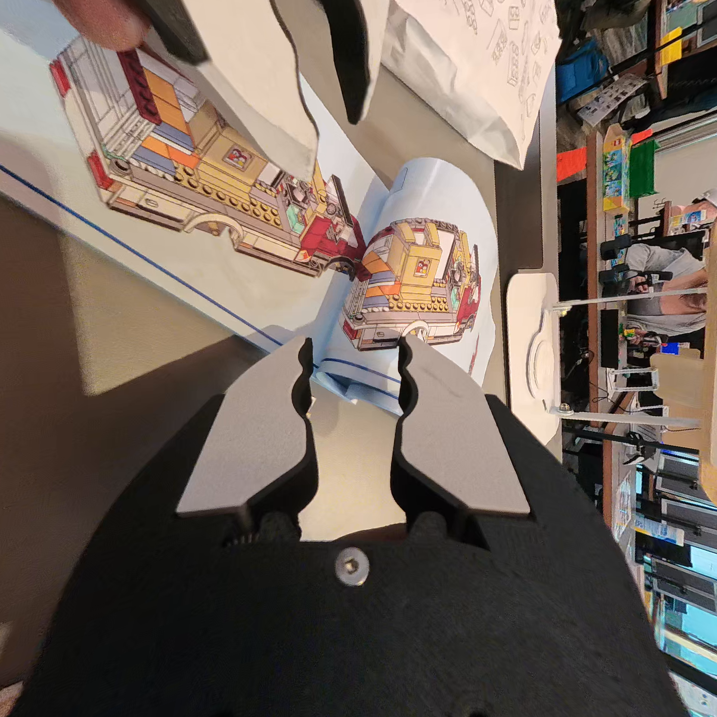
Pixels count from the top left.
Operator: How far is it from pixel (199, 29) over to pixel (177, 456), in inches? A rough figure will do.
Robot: 4 in.
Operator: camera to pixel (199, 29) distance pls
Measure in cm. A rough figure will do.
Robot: 7 cm.
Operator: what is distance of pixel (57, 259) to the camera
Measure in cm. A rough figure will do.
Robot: 10 cm.
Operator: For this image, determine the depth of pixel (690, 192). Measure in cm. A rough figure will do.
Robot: 424 cm.
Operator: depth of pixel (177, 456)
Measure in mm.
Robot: 73 mm.
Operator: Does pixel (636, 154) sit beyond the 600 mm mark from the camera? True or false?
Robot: True.
